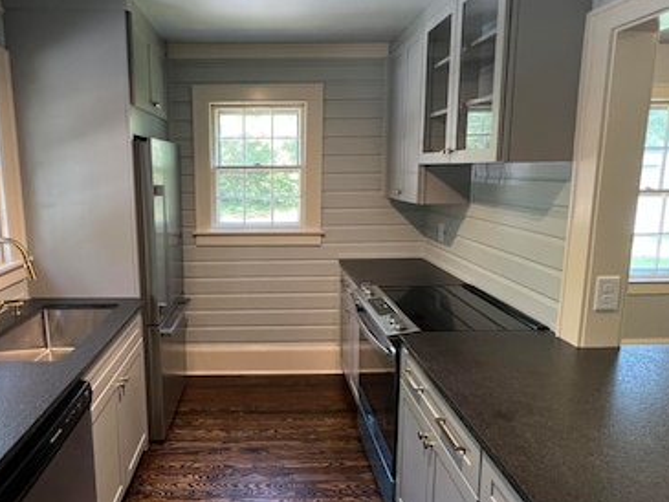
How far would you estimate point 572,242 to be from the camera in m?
1.98

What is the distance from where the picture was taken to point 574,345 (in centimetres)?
199

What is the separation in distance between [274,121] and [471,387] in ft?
8.55

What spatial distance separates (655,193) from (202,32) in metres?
3.52

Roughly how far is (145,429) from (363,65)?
113 inches

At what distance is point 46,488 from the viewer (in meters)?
1.27

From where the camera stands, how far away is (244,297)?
3.71 m

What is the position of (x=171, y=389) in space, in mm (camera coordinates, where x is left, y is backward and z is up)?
(1049, -2906, -872)

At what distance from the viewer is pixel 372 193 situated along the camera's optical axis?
12.3 ft

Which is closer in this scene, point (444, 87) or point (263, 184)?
point (444, 87)

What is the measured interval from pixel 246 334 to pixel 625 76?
114 inches

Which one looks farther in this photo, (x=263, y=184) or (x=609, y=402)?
(x=263, y=184)

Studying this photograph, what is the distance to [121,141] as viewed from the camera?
232 cm

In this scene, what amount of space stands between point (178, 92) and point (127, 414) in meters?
2.31

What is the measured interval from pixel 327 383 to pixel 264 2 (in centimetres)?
264

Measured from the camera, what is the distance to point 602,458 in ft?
4.11

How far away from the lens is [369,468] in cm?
270

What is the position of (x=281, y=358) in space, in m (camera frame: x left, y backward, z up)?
(0.46, -3.82, -0.86)

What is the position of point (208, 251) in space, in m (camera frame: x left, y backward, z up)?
(1.01, -3.61, -0.01)

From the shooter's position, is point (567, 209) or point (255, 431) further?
point (255, 431)

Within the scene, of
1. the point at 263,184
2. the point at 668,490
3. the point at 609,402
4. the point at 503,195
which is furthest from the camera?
the point at 263,184

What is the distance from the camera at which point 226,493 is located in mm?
2380

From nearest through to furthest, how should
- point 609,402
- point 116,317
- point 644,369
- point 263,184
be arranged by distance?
point 609,402 → point 644,369 → point 116,317 → point 263,184
